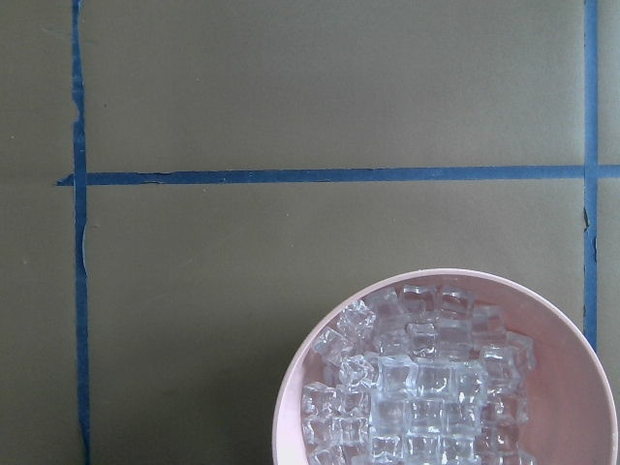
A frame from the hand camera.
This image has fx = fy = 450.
How far from the camera would you say the spot at (327, 414) is? (Unit: cm)
=> 30.9 centimetres
Along the viewing direction, how far away is the spot at (245, 236)? (Unit: cm)
=> 35.6 centimetres
Tell me the distance from the camera to the spot at (236, 28). (Unit: cm)
=> 35.1 centimetres
Okay, the spot at (294, 200) versus the spot at (390, 353): which one's closer to the camera?
=> the spot at (390, 353)
What distance is the spot at (106, 408) from the camera at? (Unit: cm)
=> 36.1 centimetres
In this picture, how far from the camera is the spot at (46, 68)? (Unit: cm)
=> 35.4 centimetres
